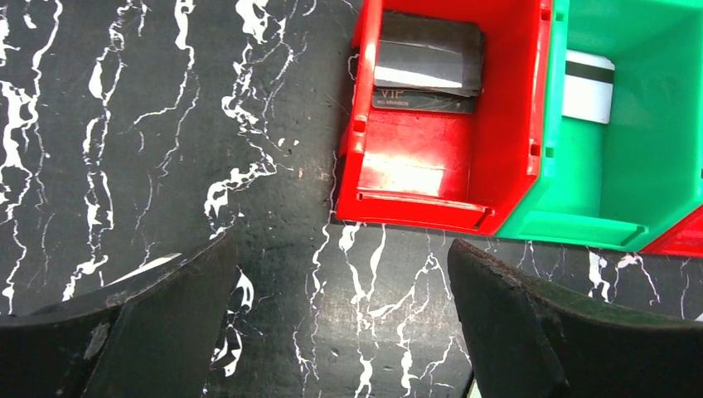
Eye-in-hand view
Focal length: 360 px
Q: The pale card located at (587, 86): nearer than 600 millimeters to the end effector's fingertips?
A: yes
